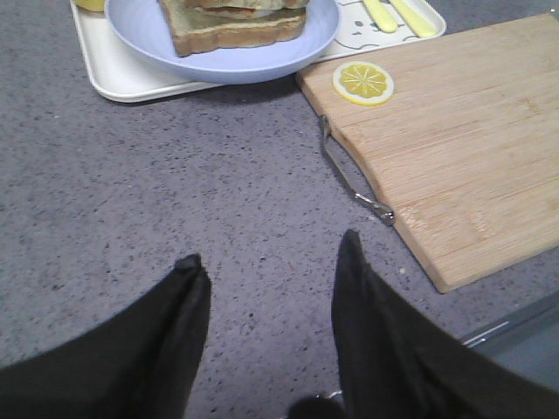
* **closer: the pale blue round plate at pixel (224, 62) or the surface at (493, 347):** surface at (493, 347)
